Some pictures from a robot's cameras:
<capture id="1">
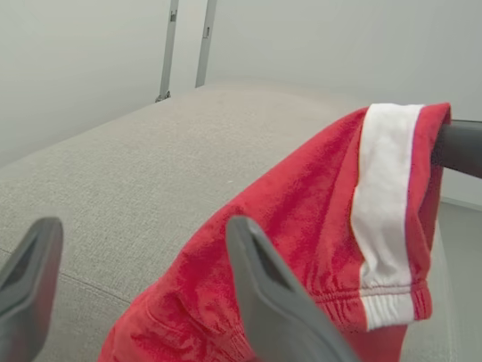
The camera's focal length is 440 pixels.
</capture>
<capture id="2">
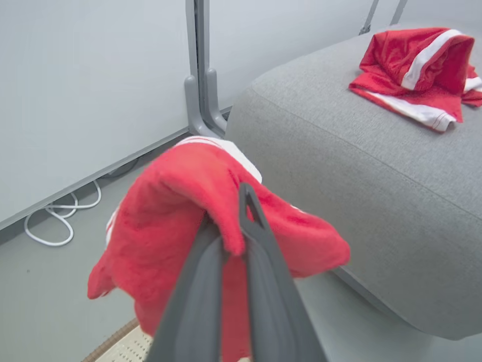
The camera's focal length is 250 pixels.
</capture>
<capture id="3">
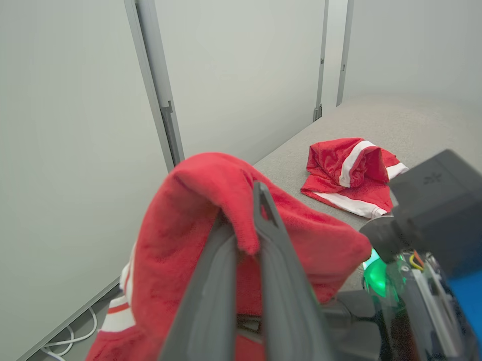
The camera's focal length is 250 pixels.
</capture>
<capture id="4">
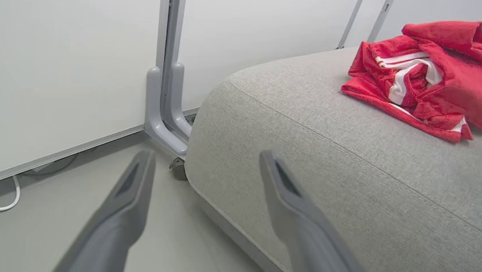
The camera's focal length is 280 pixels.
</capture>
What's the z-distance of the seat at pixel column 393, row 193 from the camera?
About 32.1 centimeters
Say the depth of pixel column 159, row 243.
About 55.5 centimeters
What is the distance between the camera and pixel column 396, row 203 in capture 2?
About 32.7 centimeters
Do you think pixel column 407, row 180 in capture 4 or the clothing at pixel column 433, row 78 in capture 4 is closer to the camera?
Pixel column 407, row 180 in capture 4
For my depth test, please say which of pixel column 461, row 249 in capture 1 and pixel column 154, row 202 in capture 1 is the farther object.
Pixel column 461, row 249 in capture 1
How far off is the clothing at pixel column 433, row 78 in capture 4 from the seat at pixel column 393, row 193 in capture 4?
About 18.0 centimeters
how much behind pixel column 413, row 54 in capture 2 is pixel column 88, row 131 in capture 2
About 21.4 centimeters
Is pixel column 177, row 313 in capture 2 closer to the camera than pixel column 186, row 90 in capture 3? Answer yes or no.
Yes
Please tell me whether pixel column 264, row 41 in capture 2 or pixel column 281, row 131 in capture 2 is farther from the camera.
Pixel column 264, row 41 in capture 2
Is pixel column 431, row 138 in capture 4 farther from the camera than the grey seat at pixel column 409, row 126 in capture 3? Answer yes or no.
No
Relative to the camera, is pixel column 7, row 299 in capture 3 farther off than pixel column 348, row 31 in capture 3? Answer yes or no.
No
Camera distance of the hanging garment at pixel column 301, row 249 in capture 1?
About 21.9 centimeters
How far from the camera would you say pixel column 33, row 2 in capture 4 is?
About 41.6 centimeters
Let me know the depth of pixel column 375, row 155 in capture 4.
About 34.4 centimeters
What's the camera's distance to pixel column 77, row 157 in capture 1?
About 53.5 centimeters
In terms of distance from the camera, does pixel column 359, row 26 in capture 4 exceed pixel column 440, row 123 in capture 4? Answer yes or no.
Yes
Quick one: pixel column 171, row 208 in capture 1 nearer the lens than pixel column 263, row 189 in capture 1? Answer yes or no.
No
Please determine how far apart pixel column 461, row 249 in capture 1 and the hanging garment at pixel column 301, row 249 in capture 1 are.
About 120.1 centimeters
